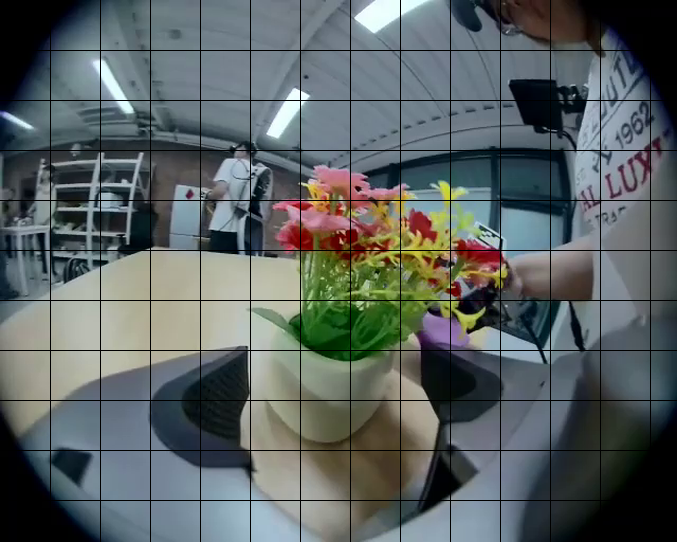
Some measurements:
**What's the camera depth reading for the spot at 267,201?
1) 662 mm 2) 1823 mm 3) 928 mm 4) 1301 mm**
4) 1301 mm

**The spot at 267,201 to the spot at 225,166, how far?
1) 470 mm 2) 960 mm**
1) 470 mm

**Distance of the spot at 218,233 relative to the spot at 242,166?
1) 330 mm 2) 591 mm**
2) 591 mm

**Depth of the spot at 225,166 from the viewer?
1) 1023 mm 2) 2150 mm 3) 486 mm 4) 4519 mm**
1) 1023 mm

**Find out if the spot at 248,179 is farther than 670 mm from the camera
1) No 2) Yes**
2) Yes

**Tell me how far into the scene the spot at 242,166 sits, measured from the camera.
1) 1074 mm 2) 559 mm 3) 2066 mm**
1) 1074 mm

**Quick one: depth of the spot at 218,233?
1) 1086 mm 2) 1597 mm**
1) 1086 mm

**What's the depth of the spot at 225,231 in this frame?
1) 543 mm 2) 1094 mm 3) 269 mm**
2) 1094 mm

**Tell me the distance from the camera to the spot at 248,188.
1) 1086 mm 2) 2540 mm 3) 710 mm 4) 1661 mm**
1) 1086 mm

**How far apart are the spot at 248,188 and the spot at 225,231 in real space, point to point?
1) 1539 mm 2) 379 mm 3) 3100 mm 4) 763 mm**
2) 379 mm

